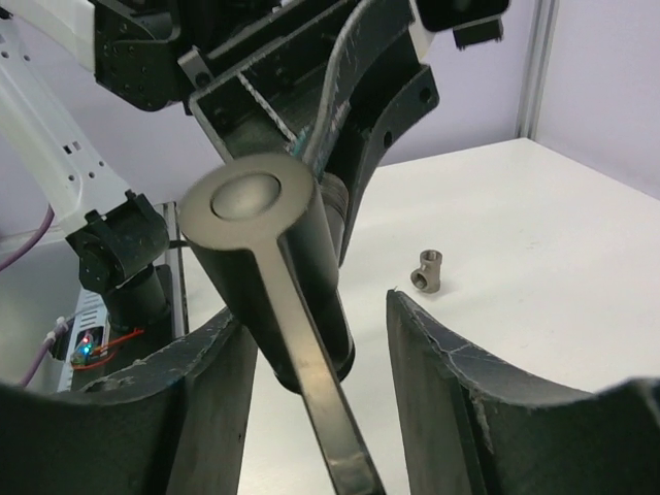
fingertips → the small stubby metal fitting: 37.5 cm
